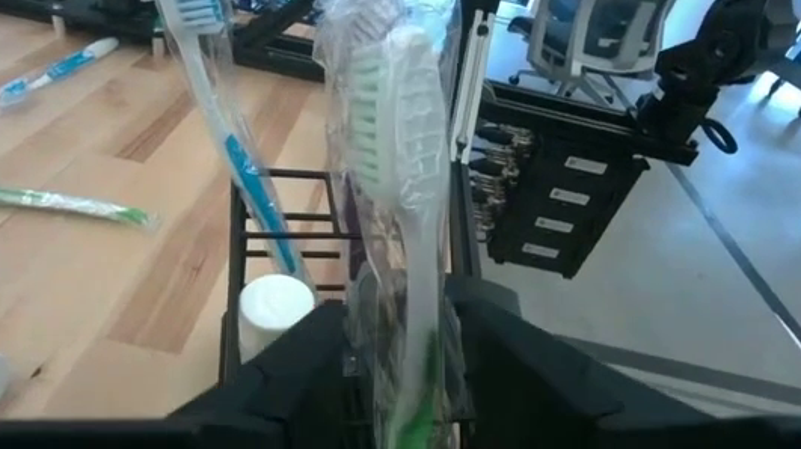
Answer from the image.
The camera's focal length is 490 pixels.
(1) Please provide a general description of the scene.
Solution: A gripper with dark fingers is positioned at a toothbrush in clear packaging, above a black wire rack on a wooden surface. The rack also contains a blue and white toothbrush and a white cylindrical object, while further slender items lie on the surface to the left. An office chair and black equipment stand on a grey floor in the background.
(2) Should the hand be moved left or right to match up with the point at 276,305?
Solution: left
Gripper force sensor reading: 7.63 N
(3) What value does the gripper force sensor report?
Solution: The gripper force sensor reports 7.63 N.
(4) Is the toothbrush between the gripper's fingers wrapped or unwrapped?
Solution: Wrapped in clear plastic
